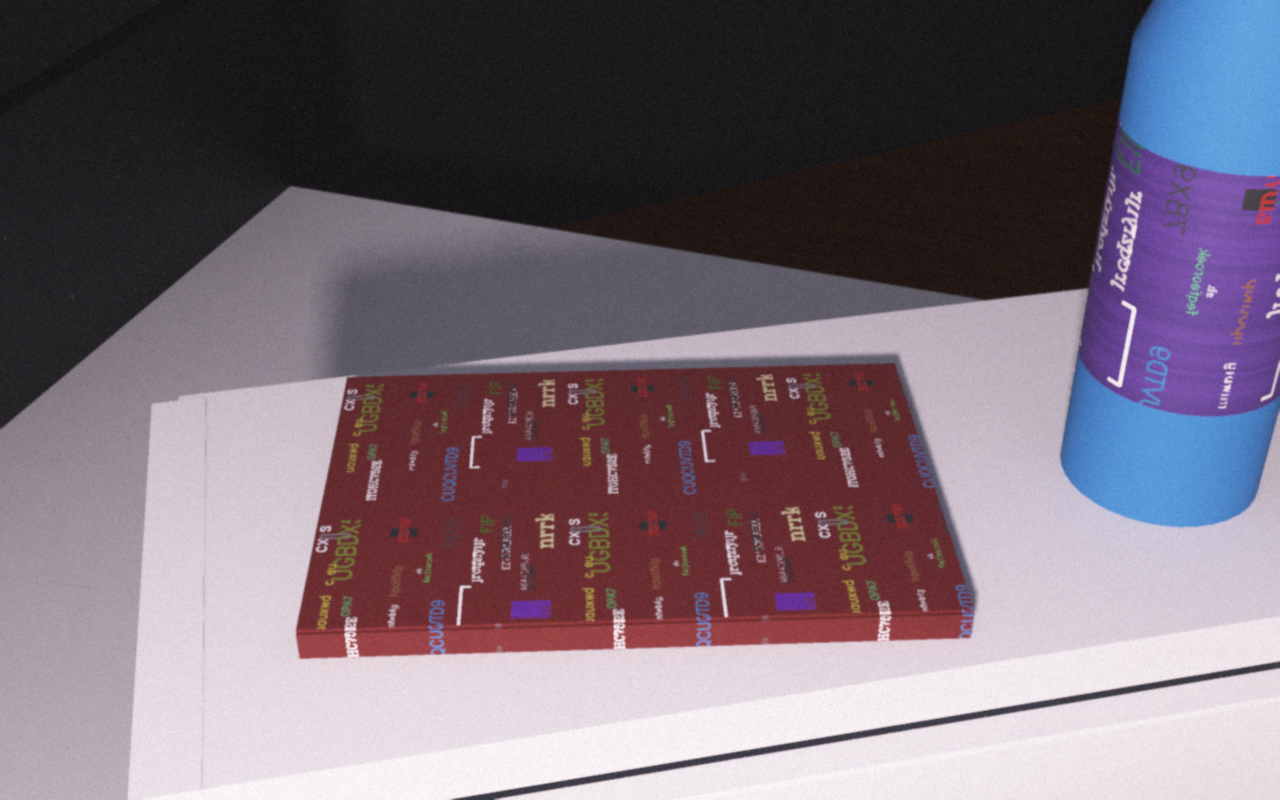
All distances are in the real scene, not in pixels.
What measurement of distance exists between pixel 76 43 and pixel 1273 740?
6.662ft

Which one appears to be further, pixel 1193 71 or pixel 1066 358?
pixel 1066 358

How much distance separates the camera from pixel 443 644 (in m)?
0.43

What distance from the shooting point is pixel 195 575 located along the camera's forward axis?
1.508 ft

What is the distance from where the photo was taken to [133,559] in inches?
36.28

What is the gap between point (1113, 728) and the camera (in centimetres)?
43.7

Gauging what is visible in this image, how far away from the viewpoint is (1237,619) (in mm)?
443

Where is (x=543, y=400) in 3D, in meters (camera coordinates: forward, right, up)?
(0.518, -0.031, 0.000)

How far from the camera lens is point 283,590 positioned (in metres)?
0.46

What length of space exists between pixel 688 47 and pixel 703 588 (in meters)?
2.24

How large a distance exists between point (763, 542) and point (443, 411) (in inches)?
4.67

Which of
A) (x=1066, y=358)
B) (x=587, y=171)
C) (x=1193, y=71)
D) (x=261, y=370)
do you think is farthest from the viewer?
(x=587, y=171)

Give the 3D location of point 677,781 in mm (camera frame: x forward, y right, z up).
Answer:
(420, 10, -100)

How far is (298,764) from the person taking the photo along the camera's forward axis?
1.312ft

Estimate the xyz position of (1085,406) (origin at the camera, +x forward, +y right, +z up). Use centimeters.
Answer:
(47.9, 13.3, -0.2)

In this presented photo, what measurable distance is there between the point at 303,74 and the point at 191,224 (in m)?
1.19

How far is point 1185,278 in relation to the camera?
1.424ft

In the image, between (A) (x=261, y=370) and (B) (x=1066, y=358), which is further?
(A) (x=261, y=370)

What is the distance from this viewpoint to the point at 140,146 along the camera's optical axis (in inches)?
43.96

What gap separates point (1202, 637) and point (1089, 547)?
0.04 metres

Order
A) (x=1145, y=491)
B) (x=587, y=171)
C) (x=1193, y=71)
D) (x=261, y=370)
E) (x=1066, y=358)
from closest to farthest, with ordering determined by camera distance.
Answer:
(x=1193, y=71) < (x=1145, y=491) < (x=1066, y=358) < (x=261, y=370) < (x=587, y=171)

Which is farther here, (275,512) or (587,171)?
(587,171)

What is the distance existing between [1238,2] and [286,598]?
0.30 meters
